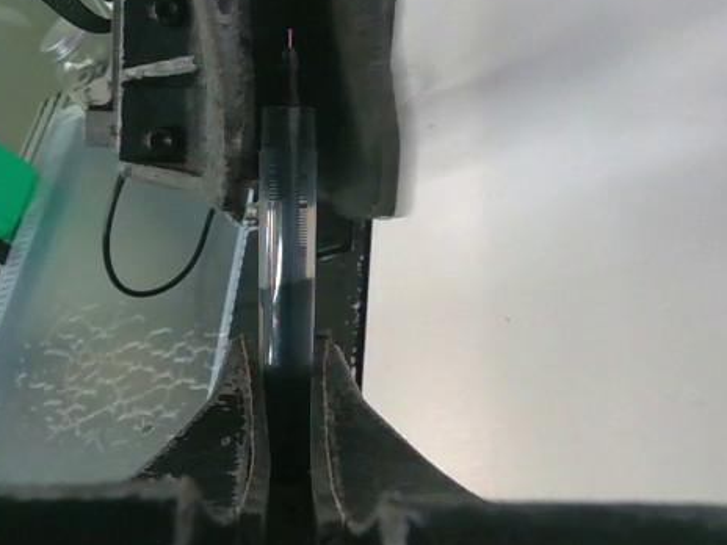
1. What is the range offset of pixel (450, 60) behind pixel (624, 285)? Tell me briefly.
By about 18.2cm.
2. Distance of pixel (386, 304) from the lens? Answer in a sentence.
That's 48.9cm.
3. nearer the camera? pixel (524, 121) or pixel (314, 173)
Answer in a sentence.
The nearer one is pixel (314, 173).
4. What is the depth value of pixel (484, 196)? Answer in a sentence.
I'd estimate 49.9cm.
